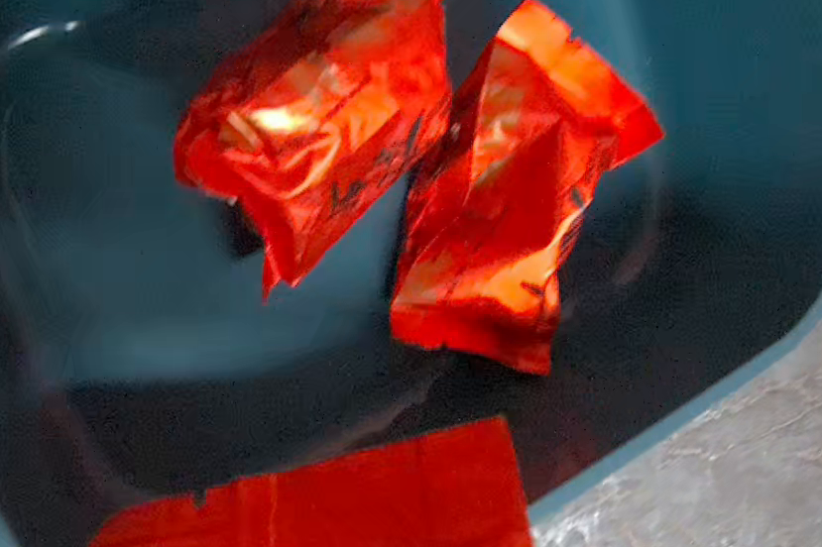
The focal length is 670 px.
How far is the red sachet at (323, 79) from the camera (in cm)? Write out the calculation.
True span ~ 4.8 cm
Edge pixels: (271, 27), (409, 165)
Apparent span = sqrt((409 - 271)**2 + (165 - 27)**2) = 195 px
Depth = focal length * true span / apparent span = 670 * 4.8 / 195 = 16.5 cm
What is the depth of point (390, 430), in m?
0.211
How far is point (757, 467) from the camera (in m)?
0.283
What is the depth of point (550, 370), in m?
0.218
